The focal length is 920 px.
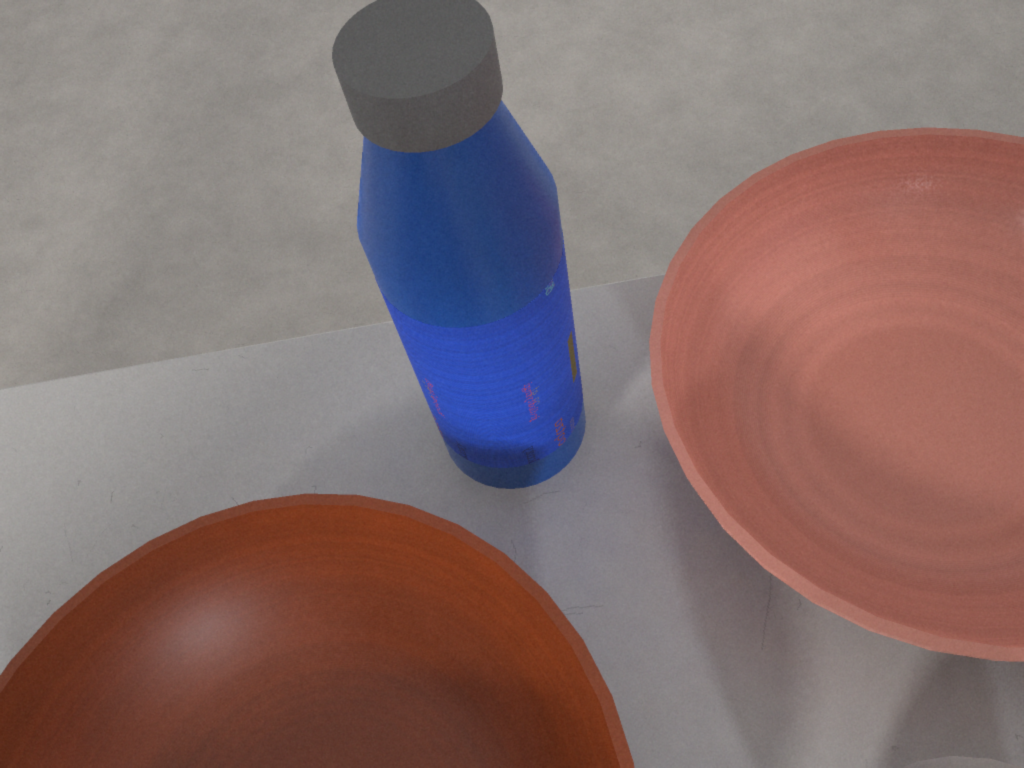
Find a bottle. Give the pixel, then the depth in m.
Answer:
(464, 237), 0.186 m

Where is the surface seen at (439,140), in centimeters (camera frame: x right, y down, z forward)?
(-1.3, -4.5, 16.9)

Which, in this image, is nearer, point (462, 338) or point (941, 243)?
point (462, 338)

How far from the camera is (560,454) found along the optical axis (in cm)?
27.3

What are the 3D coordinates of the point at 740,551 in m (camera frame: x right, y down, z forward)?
(0.065, 0.048, 0.261)

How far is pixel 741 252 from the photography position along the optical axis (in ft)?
0.934

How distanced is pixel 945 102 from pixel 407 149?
1.364 meters

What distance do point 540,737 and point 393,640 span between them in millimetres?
49

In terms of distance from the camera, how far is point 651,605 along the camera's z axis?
0.257 metres

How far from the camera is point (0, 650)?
0.275m

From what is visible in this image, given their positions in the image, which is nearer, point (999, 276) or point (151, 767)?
point (151, 767)

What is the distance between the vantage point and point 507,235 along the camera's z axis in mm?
189

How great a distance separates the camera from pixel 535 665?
22.4 cm

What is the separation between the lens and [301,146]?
144.4 cm

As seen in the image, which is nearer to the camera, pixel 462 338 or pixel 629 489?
pixel 462 338

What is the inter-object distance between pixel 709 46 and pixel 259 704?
139.4cm

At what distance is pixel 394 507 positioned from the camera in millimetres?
229
